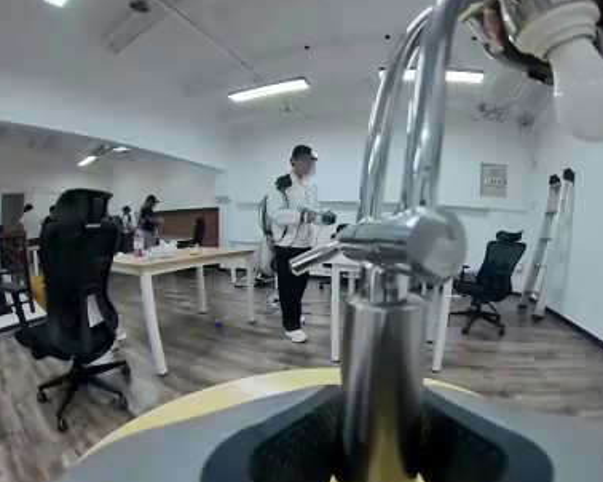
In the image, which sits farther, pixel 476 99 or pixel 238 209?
pixel 238 209

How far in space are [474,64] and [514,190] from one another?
82.05 inches

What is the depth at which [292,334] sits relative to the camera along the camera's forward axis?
2057 mm

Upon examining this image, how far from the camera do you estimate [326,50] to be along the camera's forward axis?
9.492 feet

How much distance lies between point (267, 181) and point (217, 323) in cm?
313.0

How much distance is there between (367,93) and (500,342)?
4010 mm

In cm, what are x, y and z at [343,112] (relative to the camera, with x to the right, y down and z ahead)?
(66.9, -236.8, 416.3)

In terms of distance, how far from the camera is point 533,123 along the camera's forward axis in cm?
258.2

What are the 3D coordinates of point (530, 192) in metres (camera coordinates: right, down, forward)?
(3.626, -0.924, 2.772)

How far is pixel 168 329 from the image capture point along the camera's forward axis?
7.505ft

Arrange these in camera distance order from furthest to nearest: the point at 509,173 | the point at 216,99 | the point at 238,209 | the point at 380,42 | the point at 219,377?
the point at 238,209, the point at 216,99, the point at 509,173, the point at 380,42, the point at 219,377

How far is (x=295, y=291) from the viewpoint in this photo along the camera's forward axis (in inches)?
81.12

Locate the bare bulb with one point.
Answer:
(587, 94)

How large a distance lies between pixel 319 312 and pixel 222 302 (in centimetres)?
132.4

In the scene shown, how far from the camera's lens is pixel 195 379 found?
1487 millimetres

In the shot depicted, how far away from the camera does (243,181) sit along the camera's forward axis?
507.9 cm

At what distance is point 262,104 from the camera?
14.274 ft

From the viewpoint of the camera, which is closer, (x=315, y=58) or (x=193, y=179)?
(x=315, y=58)
